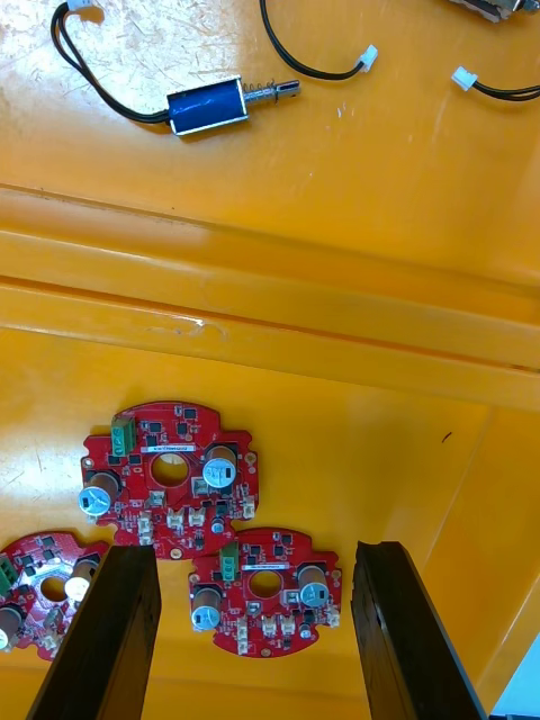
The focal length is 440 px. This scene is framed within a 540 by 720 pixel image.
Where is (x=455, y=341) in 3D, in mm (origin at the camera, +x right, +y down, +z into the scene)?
(66, -3, 147)

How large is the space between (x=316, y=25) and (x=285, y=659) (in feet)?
1.175

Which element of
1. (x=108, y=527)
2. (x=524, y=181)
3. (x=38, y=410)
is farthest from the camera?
(x=108, y=527)

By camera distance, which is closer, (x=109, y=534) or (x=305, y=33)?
(x=305, y=33)

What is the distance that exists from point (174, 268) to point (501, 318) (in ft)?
0.352

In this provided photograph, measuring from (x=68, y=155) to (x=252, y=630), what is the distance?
27.7cm

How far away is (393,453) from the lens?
0.238 metres

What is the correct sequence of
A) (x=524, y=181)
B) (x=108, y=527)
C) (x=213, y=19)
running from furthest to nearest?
(x=108, y=527)
(x=524, y=181)
(x=213, y=19)

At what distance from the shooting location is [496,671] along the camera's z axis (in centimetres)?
21.0

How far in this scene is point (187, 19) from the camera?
0.166m

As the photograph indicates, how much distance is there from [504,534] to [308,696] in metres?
0.203

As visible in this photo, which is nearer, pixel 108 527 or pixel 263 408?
pixel 263 408

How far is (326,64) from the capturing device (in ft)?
0.568

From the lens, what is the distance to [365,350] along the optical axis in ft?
0.483

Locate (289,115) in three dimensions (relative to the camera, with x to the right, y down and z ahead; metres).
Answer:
(0.012, -0.096, 0.179)

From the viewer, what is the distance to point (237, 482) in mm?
232

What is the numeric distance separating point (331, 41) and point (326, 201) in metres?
0.060

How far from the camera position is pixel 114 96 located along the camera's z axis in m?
0.175

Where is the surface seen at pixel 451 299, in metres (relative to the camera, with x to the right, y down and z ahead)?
(0.068, -0.017, 0.156)

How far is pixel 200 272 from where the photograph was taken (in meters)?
0.138

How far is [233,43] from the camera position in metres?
0.170

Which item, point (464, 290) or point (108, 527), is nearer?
point (464, 290)

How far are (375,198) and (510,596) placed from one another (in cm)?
19.1
